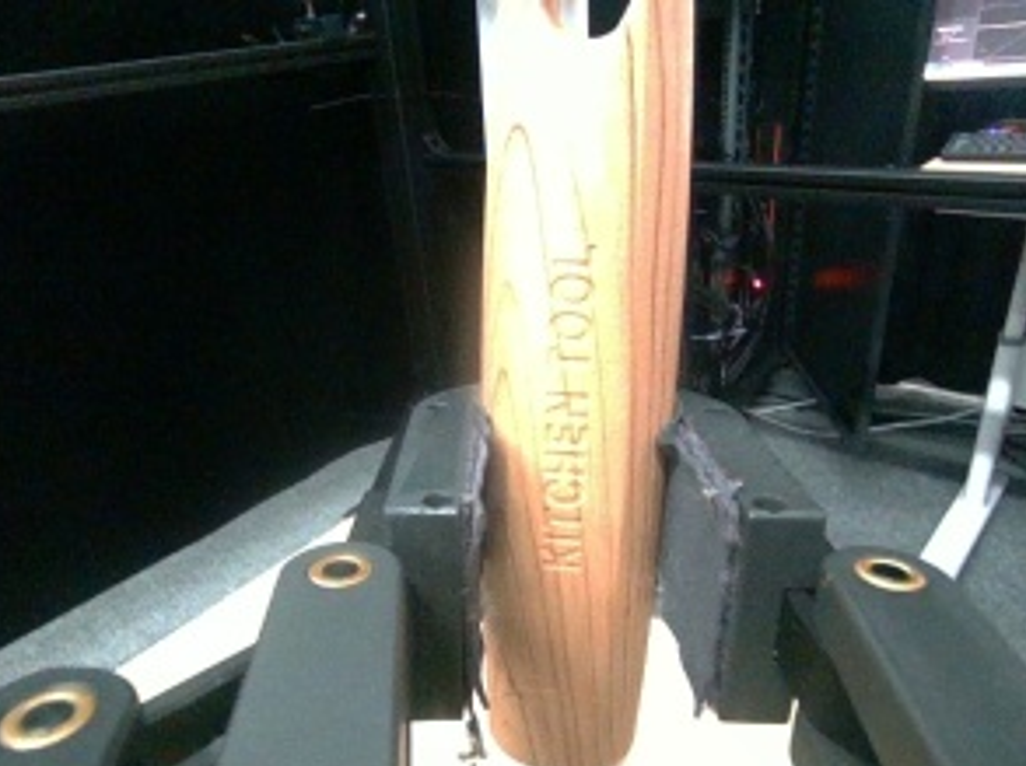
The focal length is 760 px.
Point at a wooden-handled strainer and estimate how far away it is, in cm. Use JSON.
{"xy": [579, 351], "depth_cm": 9.2}
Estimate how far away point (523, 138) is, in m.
0.090
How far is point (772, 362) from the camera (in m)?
2.063
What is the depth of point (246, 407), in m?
1.598
